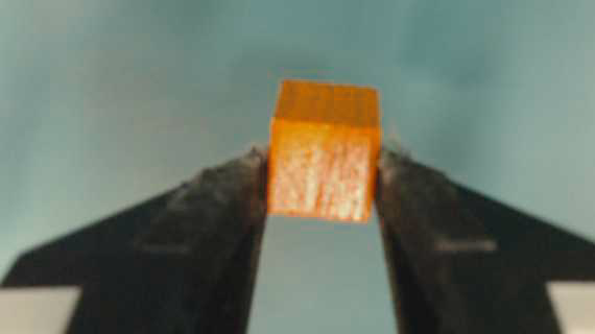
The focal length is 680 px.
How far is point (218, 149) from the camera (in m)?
0.246
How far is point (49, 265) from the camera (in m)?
0.086
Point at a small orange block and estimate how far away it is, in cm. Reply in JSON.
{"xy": [326, 125], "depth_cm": 14.1}
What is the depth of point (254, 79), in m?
0.237
